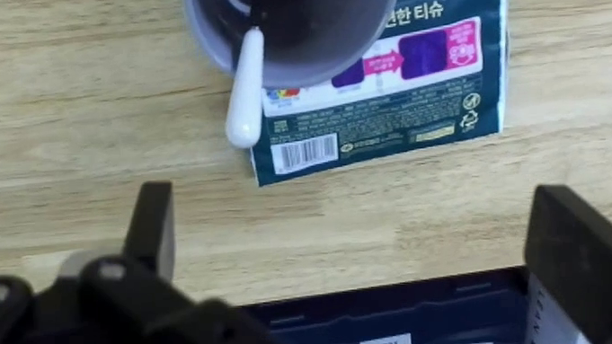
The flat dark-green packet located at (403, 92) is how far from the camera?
39.3 centimetres

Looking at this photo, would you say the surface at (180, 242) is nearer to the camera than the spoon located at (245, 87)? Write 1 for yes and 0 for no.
0

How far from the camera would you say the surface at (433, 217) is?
48.9 centimetres

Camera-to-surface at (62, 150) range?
40.0 centimetres

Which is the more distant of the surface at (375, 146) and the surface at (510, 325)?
The surface at (510, 325)

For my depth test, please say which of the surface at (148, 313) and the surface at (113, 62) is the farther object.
The surface at (113, 62)

